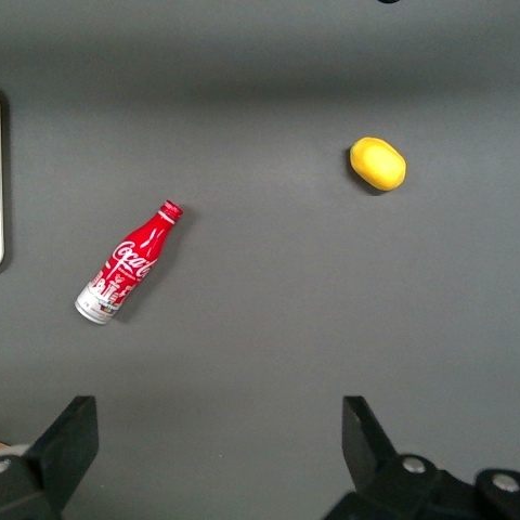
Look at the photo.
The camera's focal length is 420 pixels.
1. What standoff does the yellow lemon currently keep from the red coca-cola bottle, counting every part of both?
238 millimetres
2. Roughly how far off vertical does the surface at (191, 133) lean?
90°
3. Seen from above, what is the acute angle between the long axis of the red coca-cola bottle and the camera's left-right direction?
50°
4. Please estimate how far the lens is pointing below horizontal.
85°
